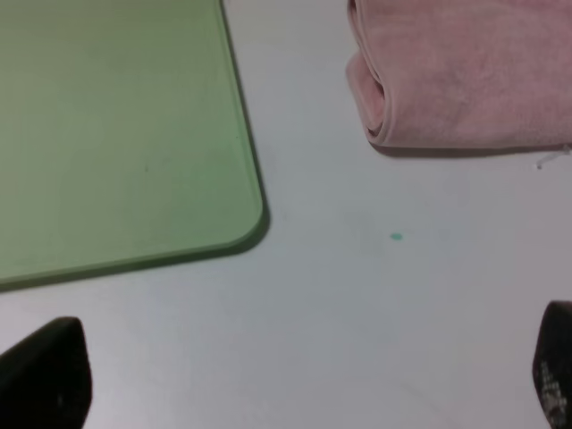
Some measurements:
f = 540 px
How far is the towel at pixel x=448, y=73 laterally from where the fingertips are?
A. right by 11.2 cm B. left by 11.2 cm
A.
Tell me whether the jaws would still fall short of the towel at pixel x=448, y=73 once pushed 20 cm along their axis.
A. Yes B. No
A.
